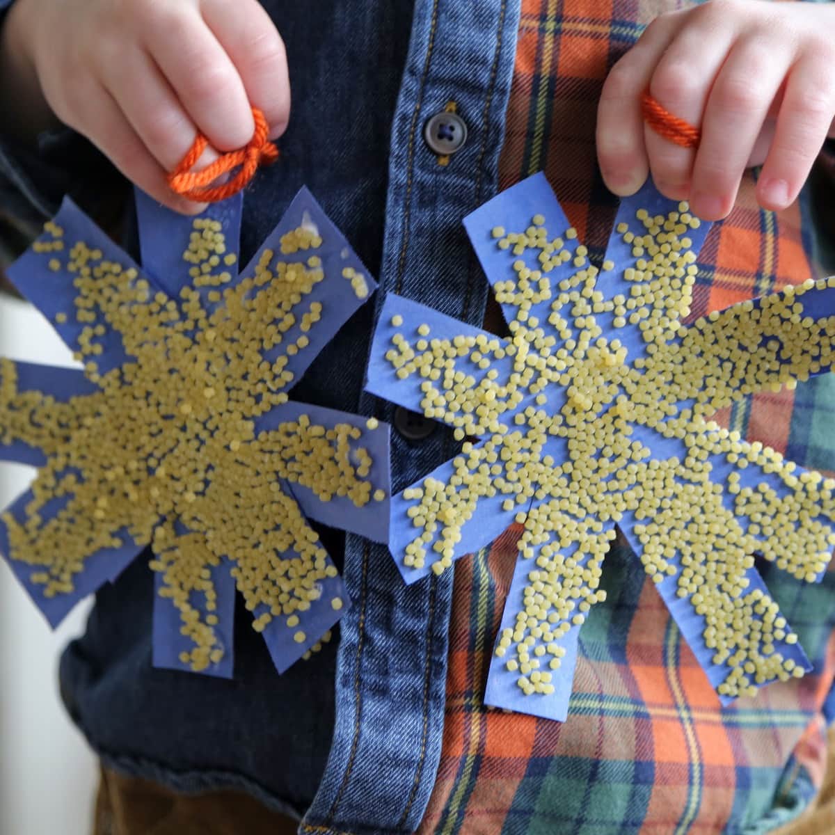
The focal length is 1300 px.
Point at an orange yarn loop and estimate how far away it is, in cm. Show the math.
Location: (223, 166)
Edges: (175, 191), (271, 142)
Size in pixels = √((271 − 175)² + (191 − 142)²) = 108 px
Physical size ≈ 2.4 cm
Depth = focal length × physical size / size in pixels = 1300 × 2.4 / 108 = 28.9 cm
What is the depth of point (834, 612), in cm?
33.0
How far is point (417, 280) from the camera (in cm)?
28.7
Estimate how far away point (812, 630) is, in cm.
32.6
